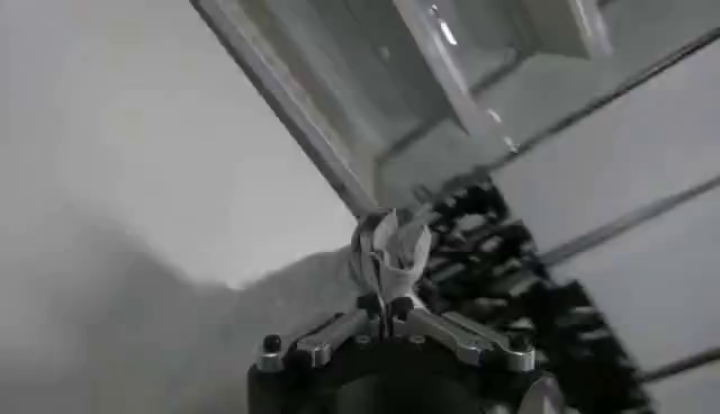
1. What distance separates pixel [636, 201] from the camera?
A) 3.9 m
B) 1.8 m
B
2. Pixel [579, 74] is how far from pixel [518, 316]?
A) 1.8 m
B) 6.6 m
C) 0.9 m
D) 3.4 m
C
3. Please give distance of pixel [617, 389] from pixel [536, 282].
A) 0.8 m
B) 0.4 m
A
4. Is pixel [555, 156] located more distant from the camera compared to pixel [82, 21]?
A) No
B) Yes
B
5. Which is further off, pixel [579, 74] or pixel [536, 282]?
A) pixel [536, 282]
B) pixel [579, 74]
A
